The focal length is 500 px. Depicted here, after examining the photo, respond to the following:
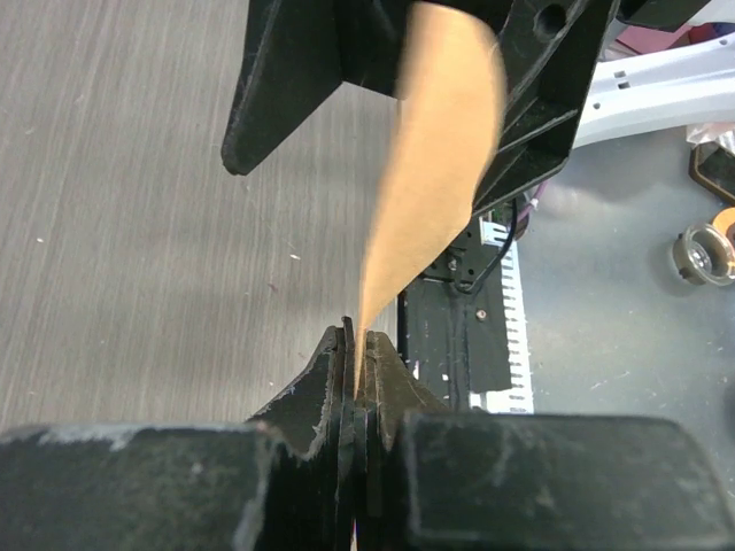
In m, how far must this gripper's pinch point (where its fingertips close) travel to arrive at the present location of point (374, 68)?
0.134

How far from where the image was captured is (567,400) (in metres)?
0.484

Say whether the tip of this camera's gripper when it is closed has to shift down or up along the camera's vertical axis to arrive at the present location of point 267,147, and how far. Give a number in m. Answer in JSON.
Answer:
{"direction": "up", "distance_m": 0.073}

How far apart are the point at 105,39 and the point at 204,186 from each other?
16.8cm

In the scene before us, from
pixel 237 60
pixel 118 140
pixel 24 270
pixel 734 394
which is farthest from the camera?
pixel 734 394

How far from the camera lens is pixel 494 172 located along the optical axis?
18.4 cm

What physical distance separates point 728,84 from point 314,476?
1.482ft

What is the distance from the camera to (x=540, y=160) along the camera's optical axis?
0.625 feet

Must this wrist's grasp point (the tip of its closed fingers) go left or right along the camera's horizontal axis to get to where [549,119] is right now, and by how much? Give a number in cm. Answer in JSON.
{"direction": "right", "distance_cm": 6.7}

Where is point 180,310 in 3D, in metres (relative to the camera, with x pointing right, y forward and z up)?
(-0.147, 0.389, -0.028)

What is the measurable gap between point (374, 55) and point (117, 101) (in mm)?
311

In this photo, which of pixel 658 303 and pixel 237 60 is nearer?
pixel 237 60

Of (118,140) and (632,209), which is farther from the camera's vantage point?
(632,209)

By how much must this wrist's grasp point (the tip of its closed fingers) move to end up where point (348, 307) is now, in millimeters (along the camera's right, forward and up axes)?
(-13, 291, -9)

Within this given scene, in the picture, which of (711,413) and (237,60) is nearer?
(237,60)

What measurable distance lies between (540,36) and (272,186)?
0.342 m

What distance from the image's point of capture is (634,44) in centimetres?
56.4

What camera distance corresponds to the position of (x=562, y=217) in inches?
22.35

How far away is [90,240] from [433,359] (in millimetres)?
302

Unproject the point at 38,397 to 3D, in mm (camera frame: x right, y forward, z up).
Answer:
(-226, 337, -84)

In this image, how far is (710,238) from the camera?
60.5 cm

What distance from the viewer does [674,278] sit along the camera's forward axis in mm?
598

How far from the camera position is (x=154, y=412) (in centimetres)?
35.9

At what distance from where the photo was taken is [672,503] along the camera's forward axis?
1.20 inches

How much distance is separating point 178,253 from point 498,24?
324 mm

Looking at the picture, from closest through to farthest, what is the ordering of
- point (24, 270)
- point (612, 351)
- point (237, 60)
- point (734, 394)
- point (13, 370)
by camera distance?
point (13, 370) < point (24, 270) < point (237, 60) < point (612, 351) < point (734, 394)

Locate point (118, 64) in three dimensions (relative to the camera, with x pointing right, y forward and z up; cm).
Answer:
(-22.4, 44.2, 18.9)
